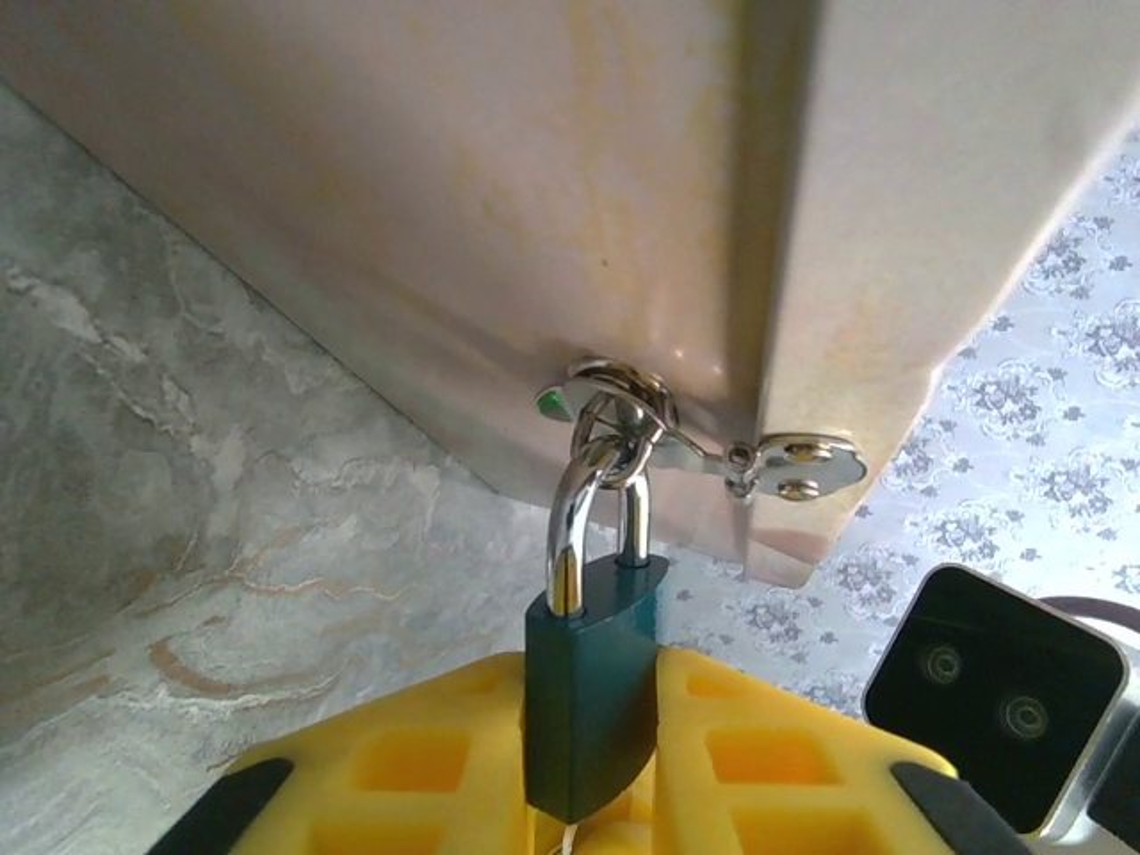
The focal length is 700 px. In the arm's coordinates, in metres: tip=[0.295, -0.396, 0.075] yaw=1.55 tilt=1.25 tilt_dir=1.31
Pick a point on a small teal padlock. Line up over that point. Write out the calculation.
Small teal padlock: pixel (597, 624)
Spot straight below the gripper: (239, 578)
Offset right in the picture: about -0.004 m
Offset up in the picture: about 0.022 m (measured in the arm's xy plane; from this camera angle, the point appears below the landing spot)
Picture right, in the arm's axes = (cos(yaw), sin(yaw)) = (cos(1.55), sin(1.55)) = (0.021, 1.000)
Picture up, in the arm's axes = (-sin(yaw), cos(yaw)) = (-1.000, 0.021)
Move = offset right * picture right + offset up * picture up = -0.004 * (0.021, 1.000) + 0.022 * (-1.000, 0.021) = (-0.022, -0.004) m
Target = tip + move = (0.295, -0.396) + (-0.022, -0.004) = (0.273, -0.400) m
Length of the move = sqrt((-0.022)^2 + (-0.004)^2) = 0.022 m
Already lined up (within 0.02 m)? 0.022 >= 0.02, so no
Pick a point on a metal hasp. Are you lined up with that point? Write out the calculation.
Metal hasp: pixel (713, 455)
Spot straight below the gripper: (239, 578)
Offset right in the picture: about 0.020 m
Offset up in the picture: about 0.027 m
Picture right, in the arm's axes = (cos(yaw), sin(yaw)) = (cos(1.55), sin(1.55)) = (0.021, 1.000)
Picture up, in the arm's axes = (-sin(yaw), cos(yaw)) = (-1.000, 0.021)
Move = offset right * picture right + offset up * picture up = 0.020 * (0.021, 1.000) + 0.027 * (-1.000, 0.021) = (-0.027, 0.021) m
Target = tip + move = (0.295, -0.396) + (-0.027, 0.021) = (0.268, -0.375) m
Length of the move = sqrt((-0.027)^2 + 0.021^2) = 0.034 m
Lined up (within 0.02 m)? 0.034 >= 0.02, so no
